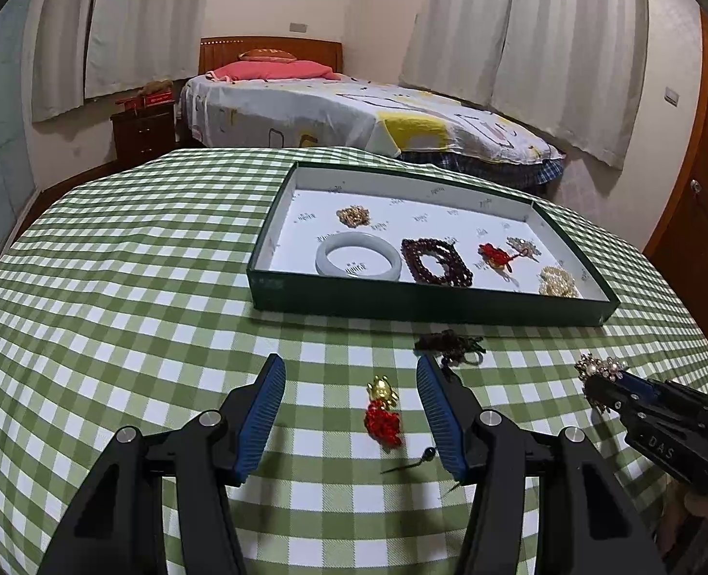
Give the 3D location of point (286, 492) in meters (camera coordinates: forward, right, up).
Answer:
(0.111, -0.031, -0.094)

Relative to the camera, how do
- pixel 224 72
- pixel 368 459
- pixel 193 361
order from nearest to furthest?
1. pixel 368 459
2. pixel 193 361
3. pixel 224 72

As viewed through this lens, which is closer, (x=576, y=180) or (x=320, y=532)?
(x=320, y=532)

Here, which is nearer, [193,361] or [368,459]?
[368,459]

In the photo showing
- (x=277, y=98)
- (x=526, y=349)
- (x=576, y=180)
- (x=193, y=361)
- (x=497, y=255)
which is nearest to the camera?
(x=193, y=361)

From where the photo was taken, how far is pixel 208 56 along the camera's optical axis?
1.544m

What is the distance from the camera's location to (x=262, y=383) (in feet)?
0.309

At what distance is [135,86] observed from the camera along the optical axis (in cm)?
130.9

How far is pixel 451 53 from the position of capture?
144.1 centimetres

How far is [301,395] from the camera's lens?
152mm

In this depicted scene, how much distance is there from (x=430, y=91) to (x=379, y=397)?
2.199 meters

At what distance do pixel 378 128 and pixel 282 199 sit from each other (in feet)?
1.198

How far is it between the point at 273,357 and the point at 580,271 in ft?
1.071

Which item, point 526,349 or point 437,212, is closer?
point 526,349

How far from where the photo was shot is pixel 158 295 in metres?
0.188

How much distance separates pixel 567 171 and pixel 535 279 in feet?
5.300

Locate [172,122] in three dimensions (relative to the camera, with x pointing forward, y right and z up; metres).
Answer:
(1.498, -1.213, 1.104)

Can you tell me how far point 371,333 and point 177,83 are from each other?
2.432 metres

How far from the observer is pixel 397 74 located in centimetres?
193.5

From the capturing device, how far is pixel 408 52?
1.679 m

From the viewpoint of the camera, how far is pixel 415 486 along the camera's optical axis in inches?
4.71

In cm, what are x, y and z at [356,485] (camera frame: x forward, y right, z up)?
(11.8, 0.1, -9.3)

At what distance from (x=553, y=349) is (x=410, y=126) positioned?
0.543m
